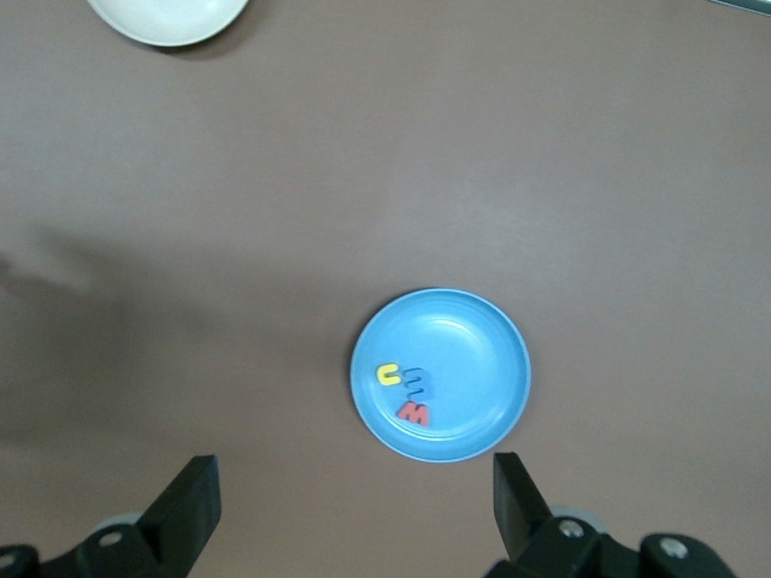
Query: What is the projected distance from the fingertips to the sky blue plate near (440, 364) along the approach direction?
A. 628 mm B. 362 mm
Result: B. 362 mm
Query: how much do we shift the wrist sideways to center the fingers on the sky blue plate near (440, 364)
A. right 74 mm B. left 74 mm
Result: A. right 74 mm
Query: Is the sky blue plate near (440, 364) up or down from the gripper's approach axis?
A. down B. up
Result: A. down
